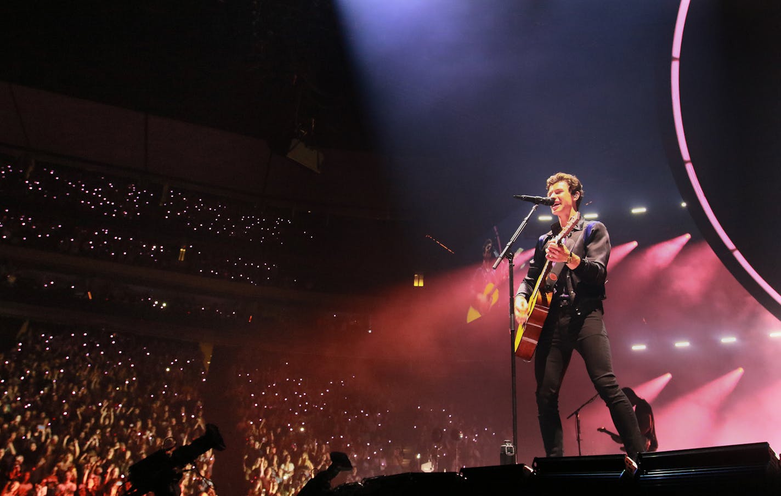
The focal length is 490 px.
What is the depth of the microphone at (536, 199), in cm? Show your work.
Edges: (513, 197), (554, 201)
Actual size across the view ≈ 28.0 cm
Size in pixels = √((554 - 513)² + (201 - 197)²) = 41 px
Depth = focal length · actual size / size in pixels = 490 · 28.0 / 41 = 334.6 cm
